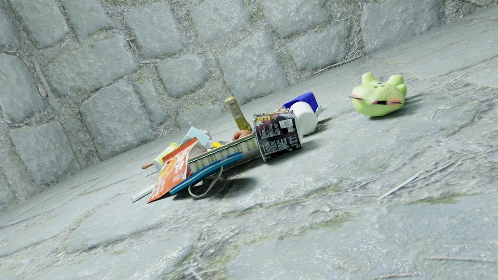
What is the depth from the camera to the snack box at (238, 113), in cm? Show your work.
Edge pixels: (228, 96), (249, 133)
Real size parallel to the image plane ≈ 16.6 cm
Size in the image = √((249 − 228)² + (133 − 96)²) = 43 px
Focal length ≈ 360 px
Distance = focal length × real size / size in the image = 360 × 16.6 / 43 = 139.0 cm
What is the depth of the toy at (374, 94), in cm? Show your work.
Edge pixels: (348, 95), (406, 95)
Real size parallel to the image plane ≈ 15.5 cm
Size in the image = 406 − 348 = 58 px
Distance = focal length × real size / size in the image = 360 × 15.5 / 58 = 96.2 cm
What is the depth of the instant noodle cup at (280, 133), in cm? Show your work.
Edge pixels: (256, 113), (266, 161)
Real size parallel to the image plane ≈ 13.2 cm
Size in the image = √((266 − 256)² + (161 − 113)²) = 49 px
Distance = focal length × real size / size in the image = 360 × 13.2 / 49 = 97.0 cm
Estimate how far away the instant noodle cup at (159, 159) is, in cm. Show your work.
Edge pixels: (176, 143), (156, 169)
Real size parallel to the image plane ≈ 13.1 cm
Size in the image = √((176 − 156)² + (169 − 143)²) = 33 px
Distance = focal length × real size / size in the image = 360 × 13.1 / 33 = 142.9 cm
